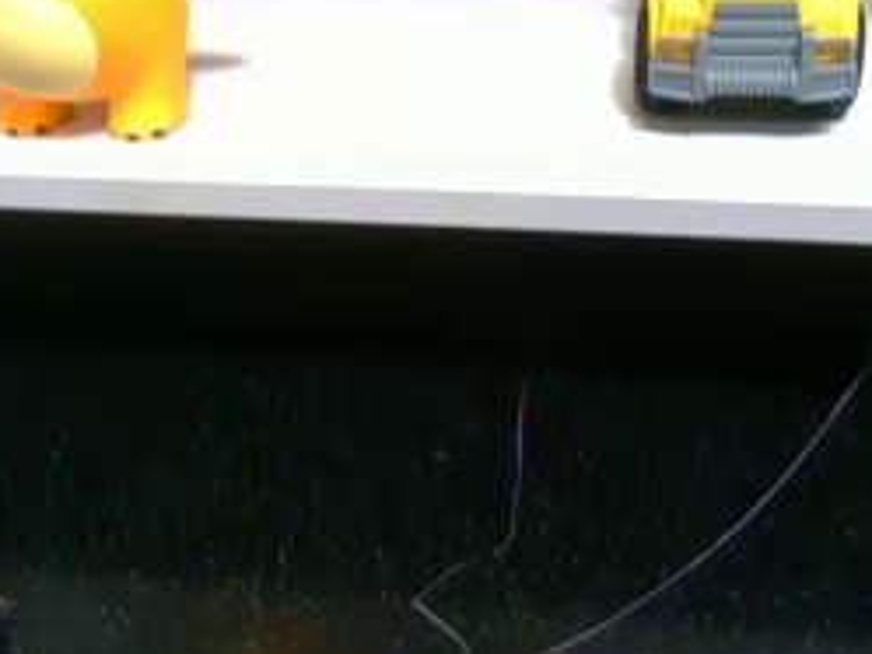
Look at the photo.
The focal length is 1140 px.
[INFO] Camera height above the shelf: 146 millimetres
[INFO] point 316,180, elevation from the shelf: 0 millimetres
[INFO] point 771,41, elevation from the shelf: 27 millimetres
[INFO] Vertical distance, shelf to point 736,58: 22 millimetres
